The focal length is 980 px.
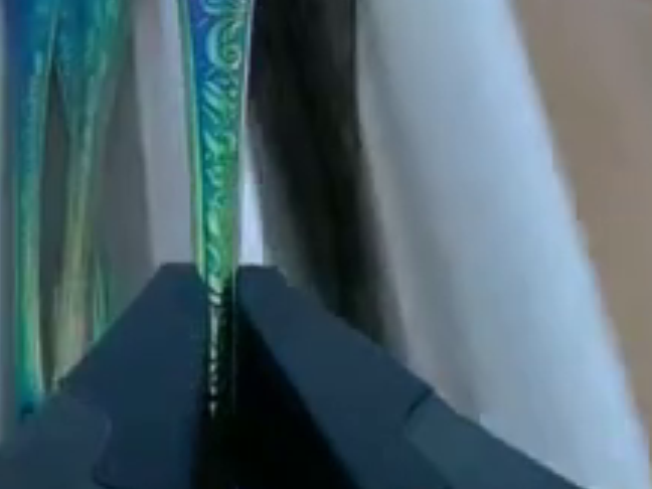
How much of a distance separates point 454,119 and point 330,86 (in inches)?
1.37

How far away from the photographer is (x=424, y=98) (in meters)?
0.24

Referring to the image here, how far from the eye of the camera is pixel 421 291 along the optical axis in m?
0.23

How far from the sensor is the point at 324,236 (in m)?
0.23

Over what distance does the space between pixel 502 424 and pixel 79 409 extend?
0.15 metres

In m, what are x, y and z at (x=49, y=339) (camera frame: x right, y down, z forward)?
(-0.057, 0.020, 0.196)

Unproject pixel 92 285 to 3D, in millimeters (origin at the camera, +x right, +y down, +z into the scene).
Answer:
(-50, 9, 205)

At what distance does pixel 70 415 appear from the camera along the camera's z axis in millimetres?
69

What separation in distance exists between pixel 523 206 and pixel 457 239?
0.02 m

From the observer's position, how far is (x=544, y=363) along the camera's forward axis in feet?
0.66

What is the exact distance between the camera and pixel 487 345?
0.22 metres

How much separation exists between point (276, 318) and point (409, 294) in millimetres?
144

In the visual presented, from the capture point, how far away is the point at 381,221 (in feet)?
0.78

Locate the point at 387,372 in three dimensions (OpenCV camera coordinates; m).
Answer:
(0.004, 0.010, 0.081)

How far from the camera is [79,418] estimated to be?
0.07 meters

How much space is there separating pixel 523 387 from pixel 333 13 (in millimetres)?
105

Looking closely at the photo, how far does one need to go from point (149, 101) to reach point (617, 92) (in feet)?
0.44

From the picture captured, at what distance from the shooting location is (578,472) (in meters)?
0.19
